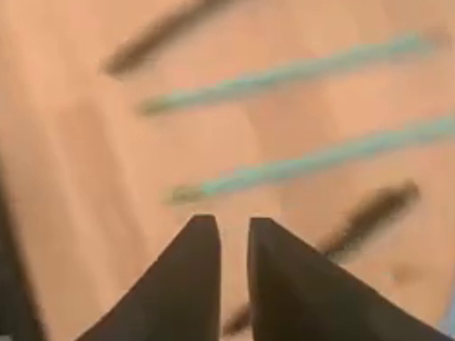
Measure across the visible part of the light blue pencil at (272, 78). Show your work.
Real span ≈ 18.0 cm
Endpoints: (140, 110), (431, 40)
Span in pixels = √((431 − 140)² + (110 − 40)²) = 299 px
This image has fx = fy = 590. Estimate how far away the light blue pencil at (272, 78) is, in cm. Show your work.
Distance from the camera = focal length × real span / span in pixels = 590 × 18.0 / 299 = 35.5 cm
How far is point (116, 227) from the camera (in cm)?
39.5
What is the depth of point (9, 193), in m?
0.426
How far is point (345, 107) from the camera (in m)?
0.340
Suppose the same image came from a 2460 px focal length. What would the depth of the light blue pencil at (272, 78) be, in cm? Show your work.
Distance from the camera = focal length × real span / span in pixels = 2460 × 18.0 / 299 = 148.1 cm
